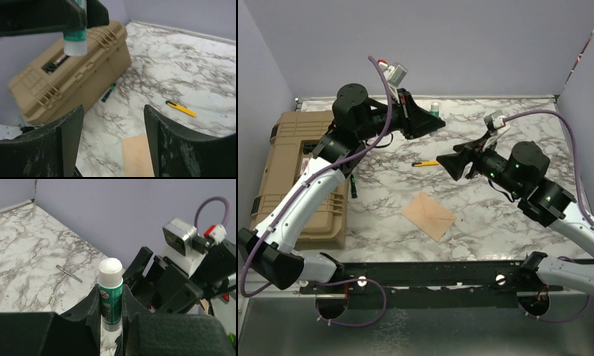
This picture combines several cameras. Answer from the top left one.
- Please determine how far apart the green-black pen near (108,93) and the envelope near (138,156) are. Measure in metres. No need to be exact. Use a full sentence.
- The straight-line distance between the green-black pen near (108,93) and the envelope near (138,156) is 0.27 metres.
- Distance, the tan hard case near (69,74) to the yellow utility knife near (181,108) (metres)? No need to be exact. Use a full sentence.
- The tan hard case near (69,74) and the yellow utility knife near (181,108) are 0.37 metres apart.
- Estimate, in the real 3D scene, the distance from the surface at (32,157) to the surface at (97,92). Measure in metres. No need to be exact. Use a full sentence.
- From the surface at (32,157) to the surface at (97,92) it is 0.52 metres.
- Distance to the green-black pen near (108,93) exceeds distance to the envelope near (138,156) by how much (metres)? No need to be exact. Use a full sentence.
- The distance from the camera to the green-black pen near (108,93) minus the distance to the envelope near (138,156) comes out to 0.17 metres.
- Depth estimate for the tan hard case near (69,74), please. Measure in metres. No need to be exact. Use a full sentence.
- The z-distance from the camera to the tan hard case near (69,74) is 0.45 metres.
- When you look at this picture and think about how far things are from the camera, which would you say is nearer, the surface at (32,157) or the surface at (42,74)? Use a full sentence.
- Looking at the surface at (32,157) and the surface at (42,74), what sits nearer the lens is the surface at (32,157).
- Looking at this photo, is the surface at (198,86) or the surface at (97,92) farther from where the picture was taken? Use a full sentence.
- In terms of distance to the camera, between the surface at (198,86) and the surface at (97,92) the larger belongs to the surface at (97,92).
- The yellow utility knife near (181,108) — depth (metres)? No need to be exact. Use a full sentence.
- Seen from the camera, the yellow utility knife near (181,108) lies at a depth of 0.47 metres.
